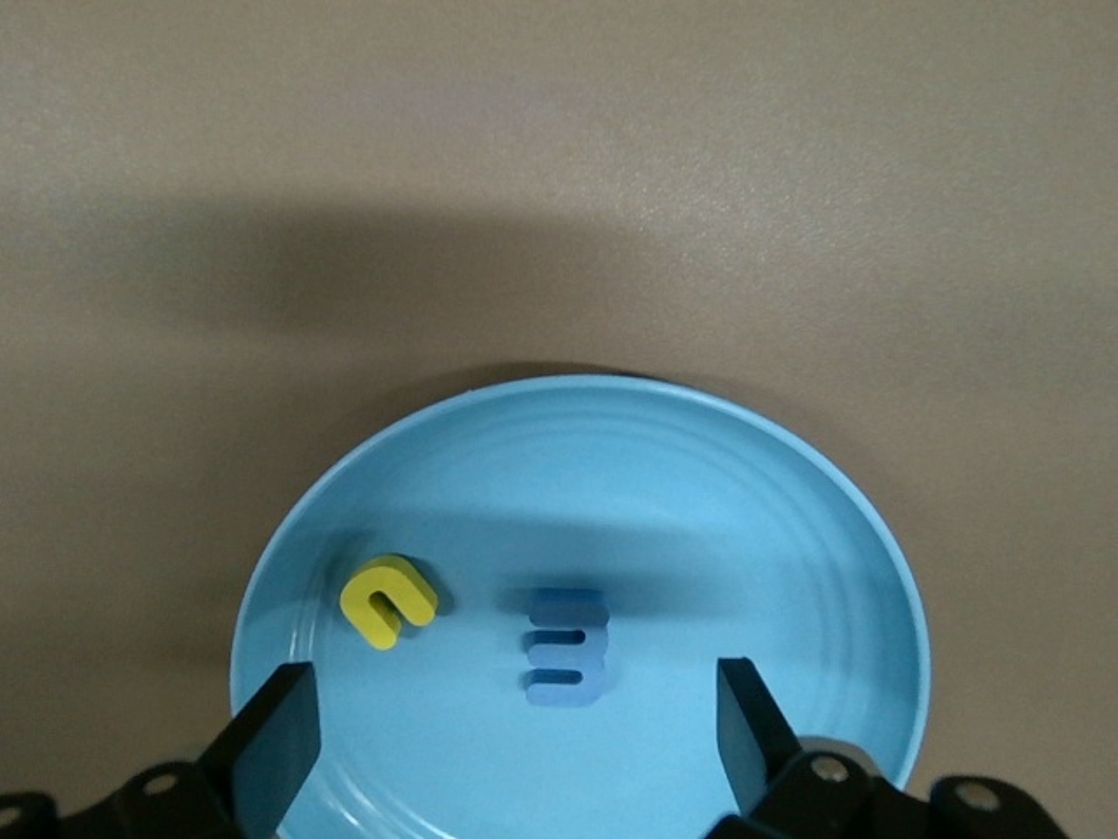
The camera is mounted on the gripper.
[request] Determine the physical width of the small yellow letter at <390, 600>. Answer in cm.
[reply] It's about 2.5 cm across.
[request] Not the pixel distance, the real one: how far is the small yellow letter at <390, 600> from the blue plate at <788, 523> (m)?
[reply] Straight line: 0.120 m.
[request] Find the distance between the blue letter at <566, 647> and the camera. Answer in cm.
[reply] 20.2 cm.
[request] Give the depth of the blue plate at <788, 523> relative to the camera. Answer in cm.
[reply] It's about 19.3 cm away.
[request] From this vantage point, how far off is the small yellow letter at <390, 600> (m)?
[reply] 0.204 m.
